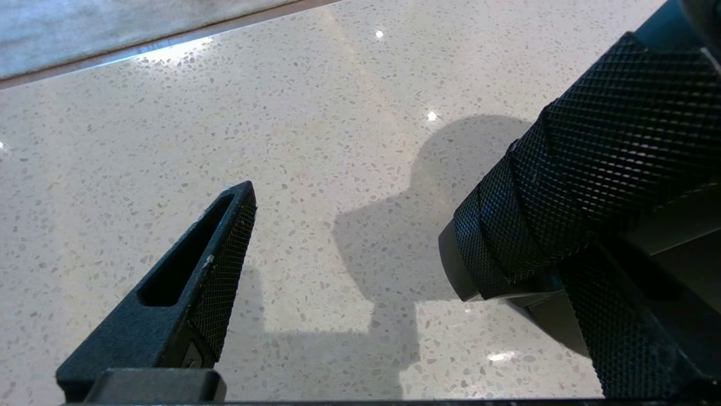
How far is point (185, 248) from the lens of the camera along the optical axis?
90mm

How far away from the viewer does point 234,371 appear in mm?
191

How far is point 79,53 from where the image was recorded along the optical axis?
1.277m

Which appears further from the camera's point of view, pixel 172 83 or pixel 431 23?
pixel 431 23

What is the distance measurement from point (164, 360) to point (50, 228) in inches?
8.68

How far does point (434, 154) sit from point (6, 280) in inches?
10.61

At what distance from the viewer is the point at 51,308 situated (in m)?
0.200

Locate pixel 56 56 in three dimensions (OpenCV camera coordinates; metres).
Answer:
(-1.079, -0.529, 1.270)

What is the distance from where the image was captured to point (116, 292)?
20.6cm

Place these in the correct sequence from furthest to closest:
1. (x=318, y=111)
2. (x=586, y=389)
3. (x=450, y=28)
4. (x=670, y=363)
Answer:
(x=450, y=28) > (x=318, y=111) > (x=586, y=389) > (x=670, y=363)

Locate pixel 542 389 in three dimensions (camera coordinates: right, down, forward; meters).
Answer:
(0.098, 0.099, 0.191)

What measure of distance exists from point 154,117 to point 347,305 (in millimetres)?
188

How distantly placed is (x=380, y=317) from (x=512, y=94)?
19.6 centimetres

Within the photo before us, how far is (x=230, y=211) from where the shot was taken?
10.4 cm

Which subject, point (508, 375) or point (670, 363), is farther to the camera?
point (508, 375)

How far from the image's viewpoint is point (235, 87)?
264 millimetres

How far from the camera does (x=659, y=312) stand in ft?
0.230

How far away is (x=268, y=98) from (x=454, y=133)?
0.447ft

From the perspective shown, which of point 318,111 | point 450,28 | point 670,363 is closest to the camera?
point 670,363

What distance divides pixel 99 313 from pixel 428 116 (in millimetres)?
240

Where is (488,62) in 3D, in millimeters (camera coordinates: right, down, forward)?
(103, -115, 287)

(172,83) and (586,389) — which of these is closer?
(586,389)

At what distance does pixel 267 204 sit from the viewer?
0.757 feet
